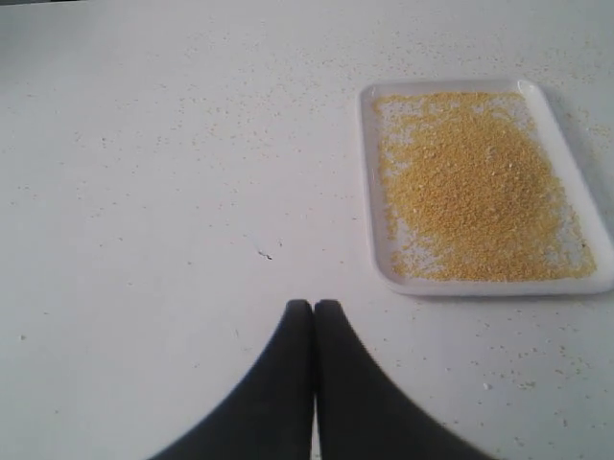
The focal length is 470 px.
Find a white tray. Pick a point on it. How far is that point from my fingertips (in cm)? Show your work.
Where the fingertips would meet: pixel (311, 334), depth ≈ 12.0 cm
White tray: pixel (600, 282), depth ≈ 36.1 cm
Ahead = object depth − fingertip depth = 36.1 − 12.0 = 24.1 cm
Right of the fingertips ≈ 22.1 cm
Down from the fingertips ≈ 2.4 cm
Total distance = √(ahead² + right² + down²) = √(24.1² + 22.1² + 2.4²) = 32.8 cm
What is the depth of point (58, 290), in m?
0.384
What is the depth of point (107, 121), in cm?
51.4
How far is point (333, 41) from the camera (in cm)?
58.7
